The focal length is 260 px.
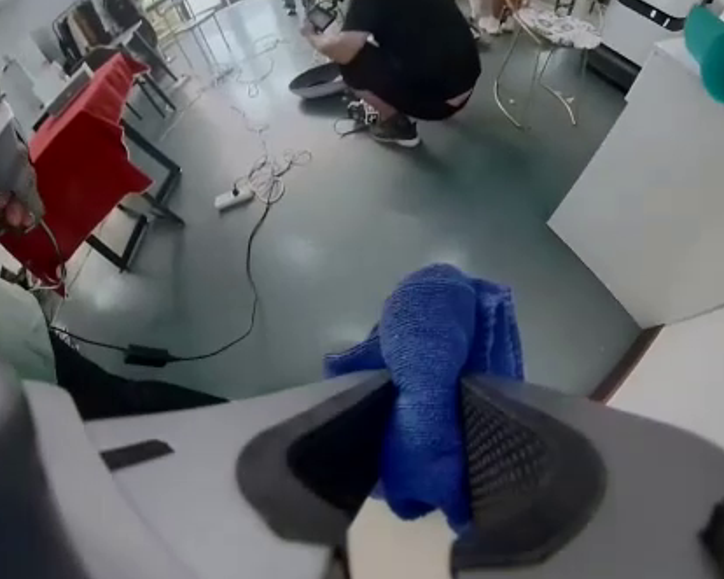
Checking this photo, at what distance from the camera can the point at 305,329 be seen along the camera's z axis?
3.241 feet

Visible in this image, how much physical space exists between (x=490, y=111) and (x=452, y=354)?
150.0cm

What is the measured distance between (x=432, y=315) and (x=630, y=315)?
1221 millimetres

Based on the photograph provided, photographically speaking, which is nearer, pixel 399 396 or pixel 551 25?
pixel 399 396

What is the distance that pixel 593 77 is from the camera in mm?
992

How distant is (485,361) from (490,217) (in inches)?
40.06

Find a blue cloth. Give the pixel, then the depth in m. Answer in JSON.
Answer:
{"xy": [438, 357], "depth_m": 0.100}

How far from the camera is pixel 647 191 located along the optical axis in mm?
404

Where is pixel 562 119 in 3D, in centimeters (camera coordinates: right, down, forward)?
(107.9, -92.3, 98.0)

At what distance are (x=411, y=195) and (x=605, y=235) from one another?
0.77m

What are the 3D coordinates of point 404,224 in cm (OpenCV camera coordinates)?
(16.6, -25.6, 101.2)

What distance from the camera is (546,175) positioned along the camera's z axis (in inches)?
36.94

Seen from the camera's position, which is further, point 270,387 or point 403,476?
point 270,387

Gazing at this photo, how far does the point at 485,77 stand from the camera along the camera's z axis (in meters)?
1.13

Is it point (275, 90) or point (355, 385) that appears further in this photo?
point (275, 90)

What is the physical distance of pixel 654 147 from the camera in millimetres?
317

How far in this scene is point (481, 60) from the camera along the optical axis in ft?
3.84

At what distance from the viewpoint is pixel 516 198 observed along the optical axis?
947 mm
